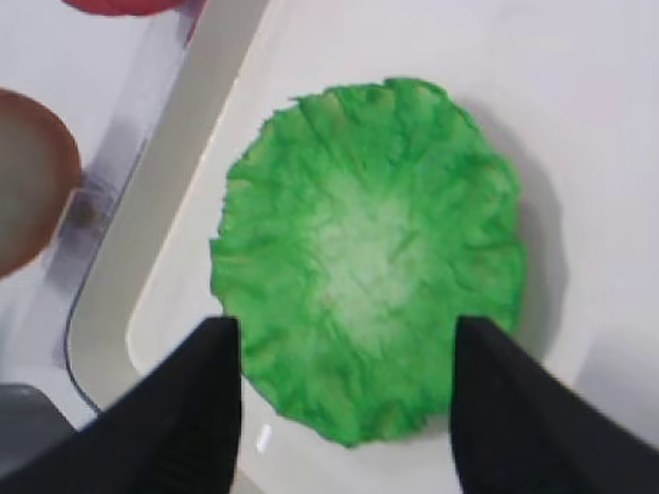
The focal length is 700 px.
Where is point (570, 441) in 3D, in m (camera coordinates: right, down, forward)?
(0.027, 0.022, 0.079)

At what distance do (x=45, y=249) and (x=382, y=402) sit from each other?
0.196m

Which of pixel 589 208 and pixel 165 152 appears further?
pixel 165 152

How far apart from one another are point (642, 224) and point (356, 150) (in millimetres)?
91

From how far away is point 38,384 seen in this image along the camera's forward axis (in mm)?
358

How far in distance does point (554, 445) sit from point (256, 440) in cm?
20.9

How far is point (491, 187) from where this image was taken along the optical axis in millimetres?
202

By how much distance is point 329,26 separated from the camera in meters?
0.274

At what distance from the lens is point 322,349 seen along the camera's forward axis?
23.5 cm

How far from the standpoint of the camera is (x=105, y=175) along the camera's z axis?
13.53 inches

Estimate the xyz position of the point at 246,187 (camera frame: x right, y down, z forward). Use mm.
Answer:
(-31, -22, 259)

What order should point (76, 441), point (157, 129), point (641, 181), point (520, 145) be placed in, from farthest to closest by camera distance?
point (157, 129) → point (520, 145) → point (641, 181) → point (76, 441)

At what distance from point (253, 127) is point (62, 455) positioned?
22.6 cm

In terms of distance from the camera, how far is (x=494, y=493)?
9.5cm

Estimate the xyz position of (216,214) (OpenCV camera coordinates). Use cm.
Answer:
(-4.8, -1.4, 30.0)

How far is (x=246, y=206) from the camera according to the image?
258 mm

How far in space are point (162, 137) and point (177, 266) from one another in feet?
0.186

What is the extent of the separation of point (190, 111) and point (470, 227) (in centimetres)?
14.4

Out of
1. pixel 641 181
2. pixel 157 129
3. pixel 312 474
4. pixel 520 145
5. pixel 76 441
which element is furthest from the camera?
pixel 157 129

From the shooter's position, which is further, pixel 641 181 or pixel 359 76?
pixel 359 76

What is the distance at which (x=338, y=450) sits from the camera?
0.251 m

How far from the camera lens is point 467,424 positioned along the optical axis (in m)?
0.109

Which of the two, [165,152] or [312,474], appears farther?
[165,152]
